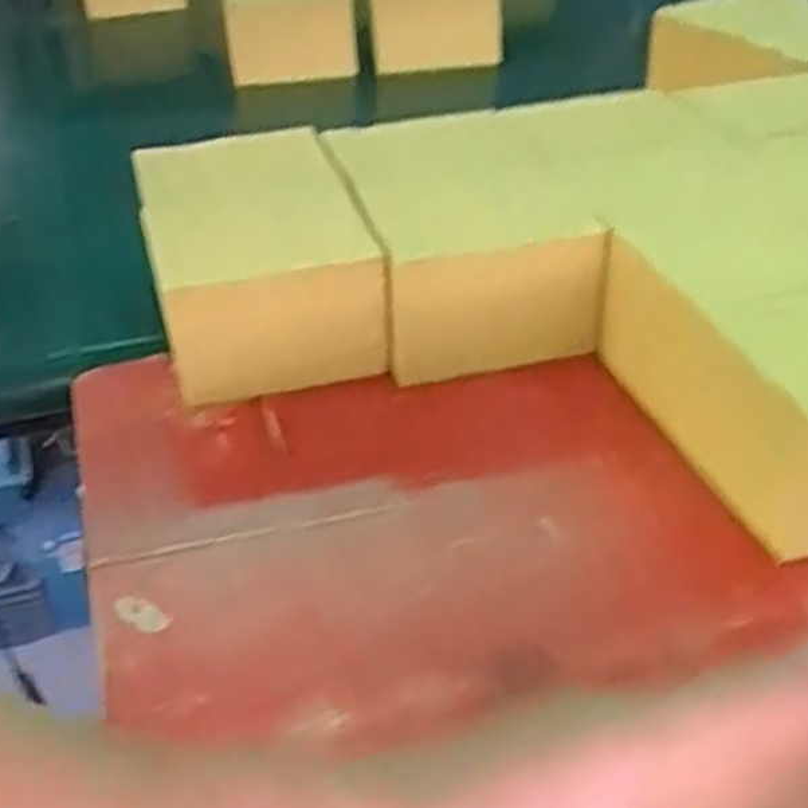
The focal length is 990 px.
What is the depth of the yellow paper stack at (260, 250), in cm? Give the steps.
Edge pixels: (246, 135), (292, 391)
Real size ≈ 21.2 cm
Size in pixels = √((292 - 246)² + (391 - 135)²) = 260 px
Distance = focal length × real size / size in pixels = 990 × 21.2 / 260 = 80.7 cm
